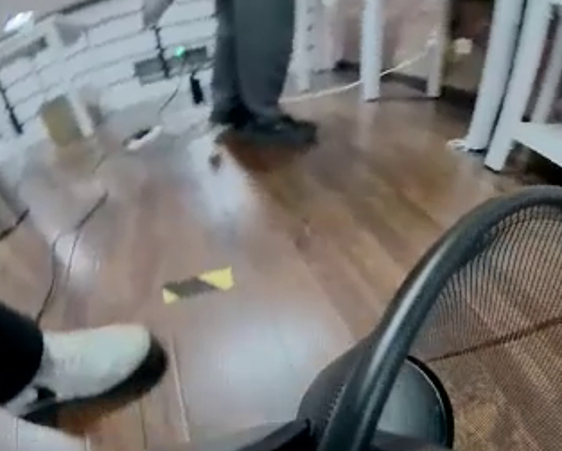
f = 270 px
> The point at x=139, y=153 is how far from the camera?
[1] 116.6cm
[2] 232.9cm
[1]
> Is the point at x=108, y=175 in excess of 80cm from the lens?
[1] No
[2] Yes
[2]
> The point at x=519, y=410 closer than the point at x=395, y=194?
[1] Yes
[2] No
[1]
